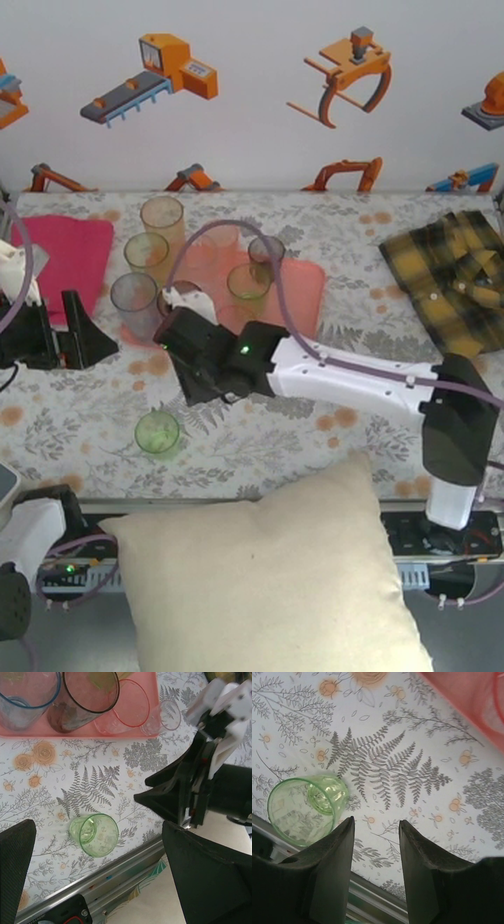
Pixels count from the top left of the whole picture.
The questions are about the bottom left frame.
Left or right: where is the tray at (46, 731) relative to the jaws? left
What is the depth gap between the gripper fingertips and the tray at (46, 731), along the approach direction only? In centimetres, please. Round it. Leave out the unit. 26
